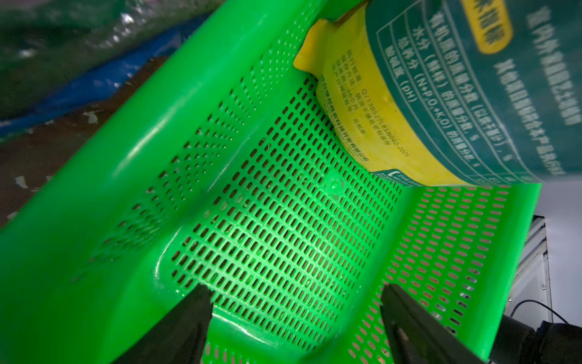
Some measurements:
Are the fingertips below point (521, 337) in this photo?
No.

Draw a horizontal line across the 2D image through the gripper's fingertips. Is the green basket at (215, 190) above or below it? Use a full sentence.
In the 2D image, the green basket at (215, 190) is above the gripper's fingertips.

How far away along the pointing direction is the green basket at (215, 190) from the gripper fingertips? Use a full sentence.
Measured along the approach axis, the fingertips are short of the green basket by 7.8 centimetres.

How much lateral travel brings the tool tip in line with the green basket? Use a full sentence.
To line the gripper up with the green basket, it needs to move 6.2 centimetres to the left.

